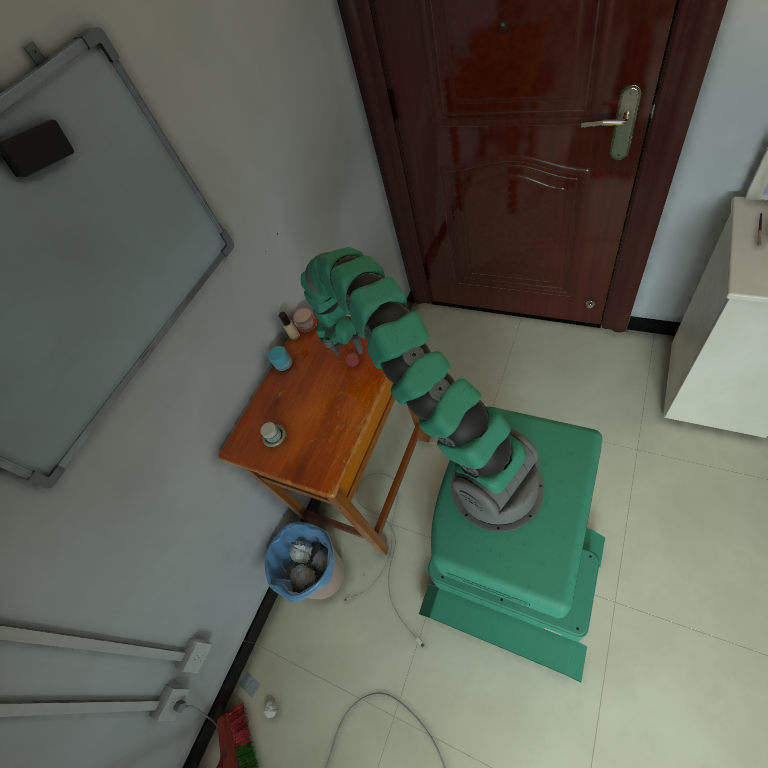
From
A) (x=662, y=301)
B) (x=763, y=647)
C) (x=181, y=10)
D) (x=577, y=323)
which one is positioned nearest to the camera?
(x=181, y=10)

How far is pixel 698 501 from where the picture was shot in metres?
1.693

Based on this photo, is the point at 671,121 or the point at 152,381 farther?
the point at 671,121

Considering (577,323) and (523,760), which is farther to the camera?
(577,323)

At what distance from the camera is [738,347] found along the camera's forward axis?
1431mm

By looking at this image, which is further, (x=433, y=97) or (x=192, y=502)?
(x=433, y=97)

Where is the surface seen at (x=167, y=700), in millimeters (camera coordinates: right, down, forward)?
(-630, 922, 1347)

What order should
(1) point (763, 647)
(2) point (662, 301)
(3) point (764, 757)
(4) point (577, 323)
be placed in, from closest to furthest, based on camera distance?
(3) point (764, 757) < (1) point (763, 647) < (2) point (662, 301) < (4) point (577, 323)

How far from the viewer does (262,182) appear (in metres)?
1.320

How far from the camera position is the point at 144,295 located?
3.389 ft

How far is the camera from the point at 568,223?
1810mm

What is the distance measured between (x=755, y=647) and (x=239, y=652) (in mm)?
1704

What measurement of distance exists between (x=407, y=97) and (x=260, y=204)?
73.1 centimetres

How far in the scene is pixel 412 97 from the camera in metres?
1.631

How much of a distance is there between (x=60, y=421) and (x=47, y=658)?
545 mm

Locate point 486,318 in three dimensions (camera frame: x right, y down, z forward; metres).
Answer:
(0.528, -0.338, 2.384)

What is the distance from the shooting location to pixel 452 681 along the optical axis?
5.124 feet

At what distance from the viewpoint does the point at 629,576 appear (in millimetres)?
1613

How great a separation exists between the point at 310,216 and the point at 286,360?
504 millimetres

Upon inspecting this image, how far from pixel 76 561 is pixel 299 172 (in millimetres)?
1221

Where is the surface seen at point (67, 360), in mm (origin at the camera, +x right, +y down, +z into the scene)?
(-622, -46, 909)

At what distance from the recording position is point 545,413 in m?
2.020

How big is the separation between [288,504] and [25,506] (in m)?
0.902
